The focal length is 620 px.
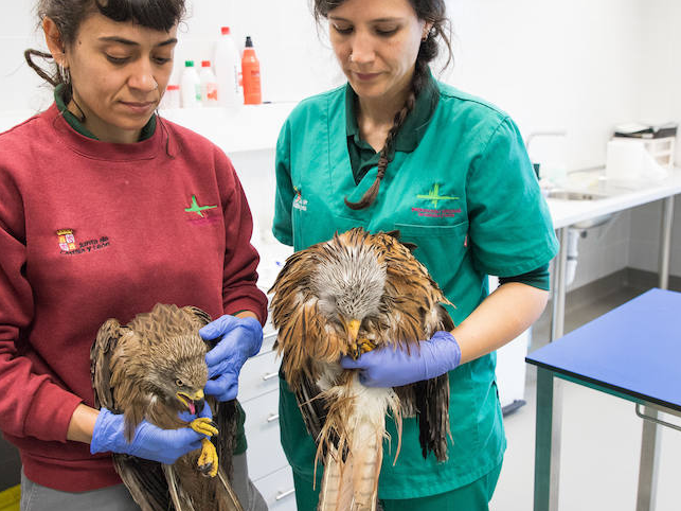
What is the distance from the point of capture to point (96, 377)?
116 centimetres

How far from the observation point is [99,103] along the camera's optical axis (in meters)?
1.19

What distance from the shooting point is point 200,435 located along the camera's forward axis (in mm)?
1122

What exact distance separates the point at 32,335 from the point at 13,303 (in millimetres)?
89

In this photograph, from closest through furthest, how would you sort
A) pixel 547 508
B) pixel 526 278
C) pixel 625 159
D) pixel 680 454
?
pixel 526 278, pixel 547 508, pixel 680 454, pixel 625 159

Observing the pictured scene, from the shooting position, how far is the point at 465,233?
51.7 inches

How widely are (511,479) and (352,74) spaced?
2.45m

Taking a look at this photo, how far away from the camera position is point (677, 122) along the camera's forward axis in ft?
17.1

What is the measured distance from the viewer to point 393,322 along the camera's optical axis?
114cm

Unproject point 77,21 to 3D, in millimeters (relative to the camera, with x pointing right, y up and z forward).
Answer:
(-480, 428, 1142)

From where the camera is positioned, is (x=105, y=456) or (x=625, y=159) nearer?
(x=105, y=456)

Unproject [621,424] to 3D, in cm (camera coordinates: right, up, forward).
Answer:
(164, -98, 357)

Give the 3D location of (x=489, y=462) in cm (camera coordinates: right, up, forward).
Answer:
(35, -48, 143)

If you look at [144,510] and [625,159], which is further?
[625,159]

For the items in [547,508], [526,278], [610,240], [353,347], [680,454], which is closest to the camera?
[353,347]

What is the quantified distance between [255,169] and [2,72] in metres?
1.16

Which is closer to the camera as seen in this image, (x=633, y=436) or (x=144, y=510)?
(x=144, y=510)

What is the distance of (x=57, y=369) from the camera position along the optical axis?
1.21 metres

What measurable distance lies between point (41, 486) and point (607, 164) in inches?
174

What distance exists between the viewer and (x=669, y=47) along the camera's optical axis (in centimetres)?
516

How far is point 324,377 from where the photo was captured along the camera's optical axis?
46.1 inches

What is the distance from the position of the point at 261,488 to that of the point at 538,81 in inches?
138

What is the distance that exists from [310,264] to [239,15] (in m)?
2.17
